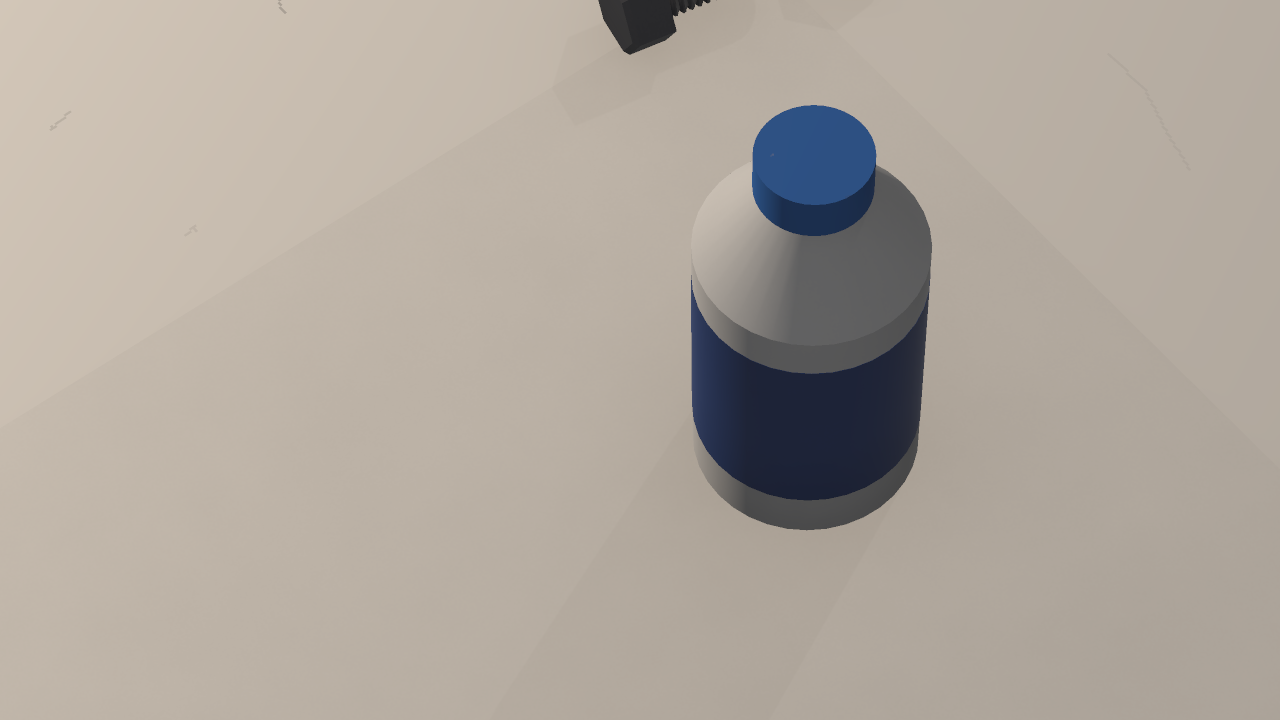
Tell me the width of the bottle located at (808, 325) in the real world.
(A) 5.9 centimetres (B) 1.3 centimetres (C) 2.7 centimetres (D) 0.6 centimetres
Answer:
(A)
How much distance separates the camera from the bottle located at (808, 325)?
(A) 106.7 centimetres (B) 367.7 centimetres (C) 198.1 centimetres (D) 57.5 centimetres
Answer:
(A)
